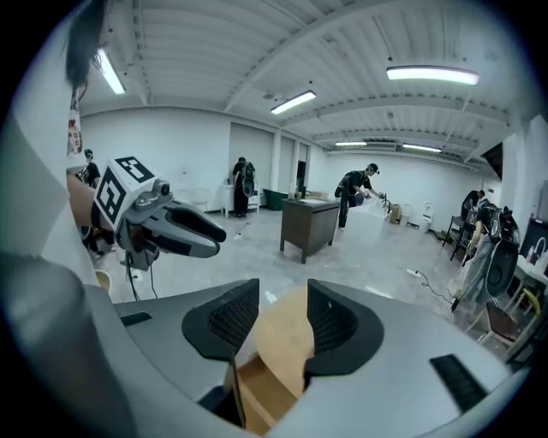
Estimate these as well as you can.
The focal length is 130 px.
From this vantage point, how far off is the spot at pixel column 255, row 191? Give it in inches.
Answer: about 140.9 inches
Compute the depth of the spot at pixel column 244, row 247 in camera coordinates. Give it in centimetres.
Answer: about 186.9 centimetres
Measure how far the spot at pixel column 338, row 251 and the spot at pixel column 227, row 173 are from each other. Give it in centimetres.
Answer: about 324.5 centimetres
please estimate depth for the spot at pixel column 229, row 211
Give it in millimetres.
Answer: about 3389 millimetres
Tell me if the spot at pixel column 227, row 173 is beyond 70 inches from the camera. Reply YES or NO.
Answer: YES
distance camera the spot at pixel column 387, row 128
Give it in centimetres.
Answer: about 258.8 centimetres
